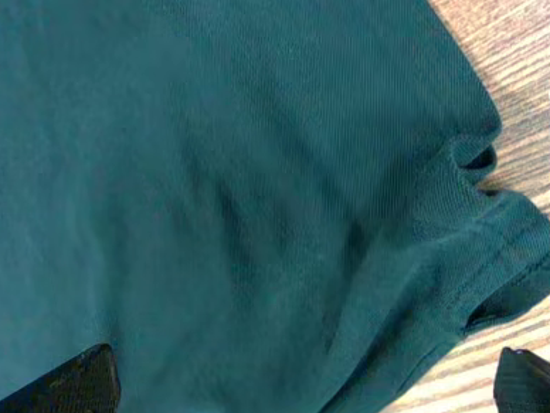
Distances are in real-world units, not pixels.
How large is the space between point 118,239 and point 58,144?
5.1 centimetres

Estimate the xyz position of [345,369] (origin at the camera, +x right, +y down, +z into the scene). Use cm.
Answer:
(2.9, 6.6, 18.4)

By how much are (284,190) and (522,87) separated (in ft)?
0.300

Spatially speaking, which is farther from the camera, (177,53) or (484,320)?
(177,53)

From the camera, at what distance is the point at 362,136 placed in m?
0.163

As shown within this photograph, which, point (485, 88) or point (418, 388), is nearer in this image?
point (485, 88)

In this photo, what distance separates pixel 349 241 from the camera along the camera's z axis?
17.5 centimetres

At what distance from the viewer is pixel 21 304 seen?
0.261 metres

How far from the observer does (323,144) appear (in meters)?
0.170

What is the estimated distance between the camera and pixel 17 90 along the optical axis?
220mm

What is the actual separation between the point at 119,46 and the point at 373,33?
0.342ft

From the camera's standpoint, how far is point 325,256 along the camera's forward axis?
181mm

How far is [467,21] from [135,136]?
138mm

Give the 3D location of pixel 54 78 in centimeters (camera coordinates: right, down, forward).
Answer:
(-9.6, -5.6, 21.0)

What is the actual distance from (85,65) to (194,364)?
14.2 centimetres

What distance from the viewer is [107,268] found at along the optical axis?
0.750ft

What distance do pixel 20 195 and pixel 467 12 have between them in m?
0.217

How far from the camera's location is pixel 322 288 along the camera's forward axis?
185mm

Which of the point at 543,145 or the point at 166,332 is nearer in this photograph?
the point at 543,145

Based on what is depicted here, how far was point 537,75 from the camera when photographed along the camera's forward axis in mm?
136

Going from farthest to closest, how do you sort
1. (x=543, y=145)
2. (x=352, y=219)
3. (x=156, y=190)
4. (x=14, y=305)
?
(x=14, y=305) → (x=156, y=190) → (x=352, y=219) → (x=543, y=145)

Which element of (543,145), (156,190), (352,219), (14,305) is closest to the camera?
(543,145)

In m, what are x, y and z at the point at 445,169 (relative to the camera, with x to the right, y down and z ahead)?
(0.059, -0.013, 0.153)
